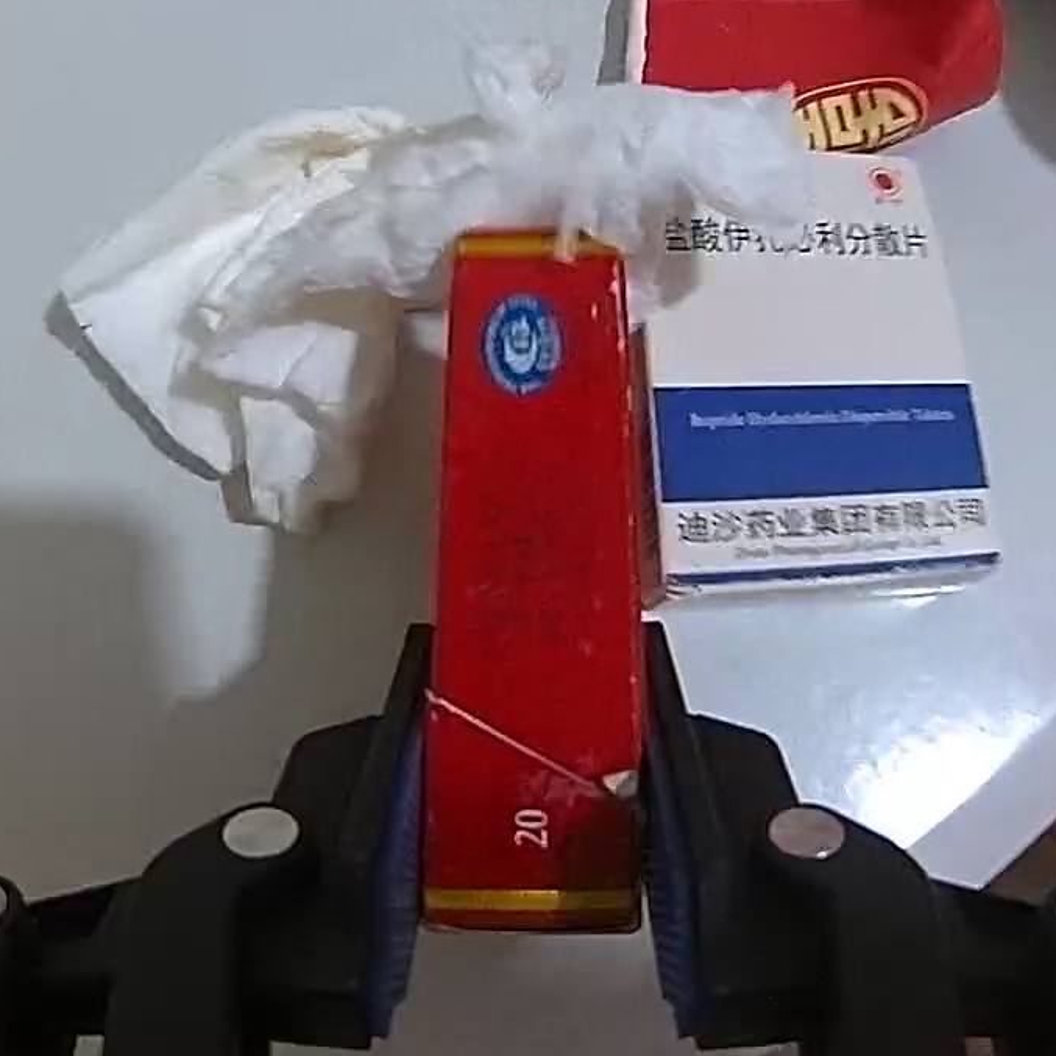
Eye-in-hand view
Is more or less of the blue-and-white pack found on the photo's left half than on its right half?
Less.
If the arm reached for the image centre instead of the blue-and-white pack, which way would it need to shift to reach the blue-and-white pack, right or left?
Right.
